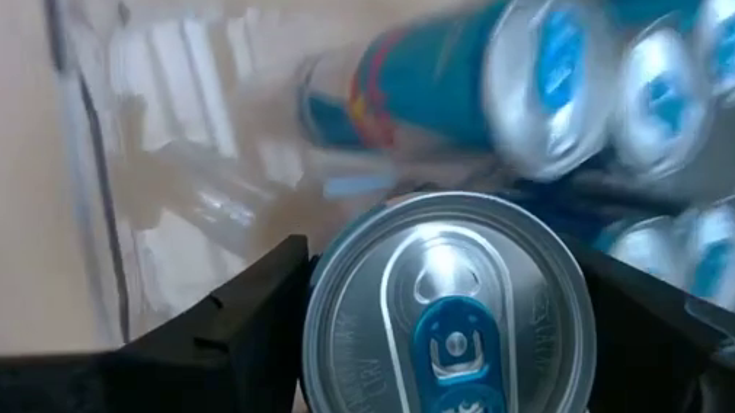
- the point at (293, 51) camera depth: 23 cm
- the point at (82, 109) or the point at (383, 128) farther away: The point at (82, 109)
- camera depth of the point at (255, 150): 23 cm
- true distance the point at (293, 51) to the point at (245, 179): 7 cm
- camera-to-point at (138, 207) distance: 21 cm
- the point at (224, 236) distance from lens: 23 cm
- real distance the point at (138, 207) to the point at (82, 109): 4 cm
